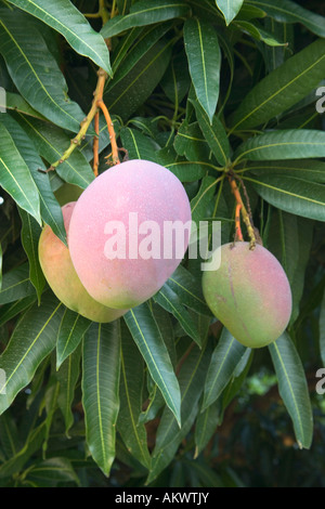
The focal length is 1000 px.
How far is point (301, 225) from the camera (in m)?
1.067
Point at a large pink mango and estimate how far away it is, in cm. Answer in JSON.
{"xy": [129, 246], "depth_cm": 69.2}
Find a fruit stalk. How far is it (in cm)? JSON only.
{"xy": [87, 124], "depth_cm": 78.7}
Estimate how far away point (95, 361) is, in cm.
91.5
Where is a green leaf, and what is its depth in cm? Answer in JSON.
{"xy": [101, 390], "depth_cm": 90.5}
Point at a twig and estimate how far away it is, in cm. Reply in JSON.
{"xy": [243, 210], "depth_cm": 85.3}
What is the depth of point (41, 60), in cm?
84.9
